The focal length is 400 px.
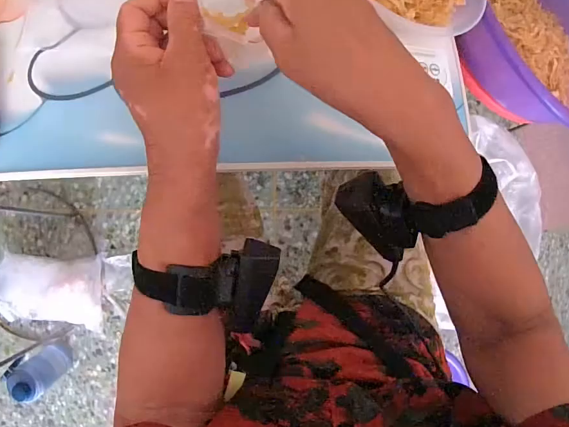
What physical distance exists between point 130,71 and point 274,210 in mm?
666

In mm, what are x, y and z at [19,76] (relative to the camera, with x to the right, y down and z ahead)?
(-258, -133, 309)

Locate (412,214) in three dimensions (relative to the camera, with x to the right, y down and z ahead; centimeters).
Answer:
(8.2, 0.1, 24.6)

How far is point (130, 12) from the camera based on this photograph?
23.1 cm

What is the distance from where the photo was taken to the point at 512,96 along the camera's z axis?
0.448 meters

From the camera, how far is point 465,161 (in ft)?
0.711

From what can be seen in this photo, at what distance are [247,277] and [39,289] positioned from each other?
60.2 cm

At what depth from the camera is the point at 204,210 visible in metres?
0.258

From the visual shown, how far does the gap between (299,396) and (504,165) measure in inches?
20.99

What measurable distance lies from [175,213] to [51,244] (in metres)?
0.708

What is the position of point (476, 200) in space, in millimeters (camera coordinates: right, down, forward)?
(118, -6, 223)

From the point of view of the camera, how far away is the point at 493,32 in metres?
0.372

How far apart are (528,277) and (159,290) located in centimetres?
27.0

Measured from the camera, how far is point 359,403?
263mm

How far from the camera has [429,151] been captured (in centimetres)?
21.0

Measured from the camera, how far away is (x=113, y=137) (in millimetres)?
322

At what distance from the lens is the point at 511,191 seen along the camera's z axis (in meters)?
0.648

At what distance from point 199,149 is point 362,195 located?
0.110 meters
